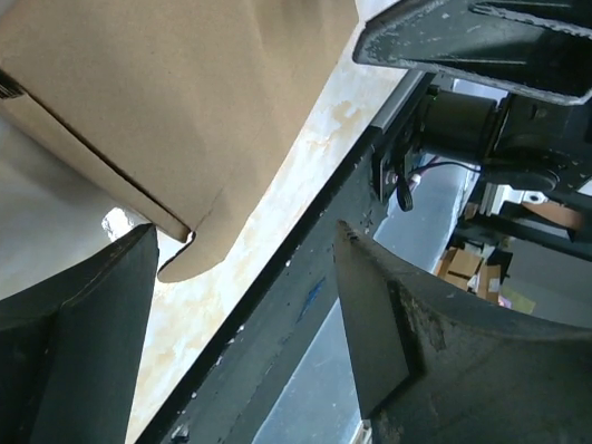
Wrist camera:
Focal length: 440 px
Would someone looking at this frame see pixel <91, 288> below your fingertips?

yes

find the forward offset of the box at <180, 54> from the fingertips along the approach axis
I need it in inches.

~1.1 in

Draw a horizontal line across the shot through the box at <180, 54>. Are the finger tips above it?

no

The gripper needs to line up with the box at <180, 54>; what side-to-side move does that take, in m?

left 0.019 m

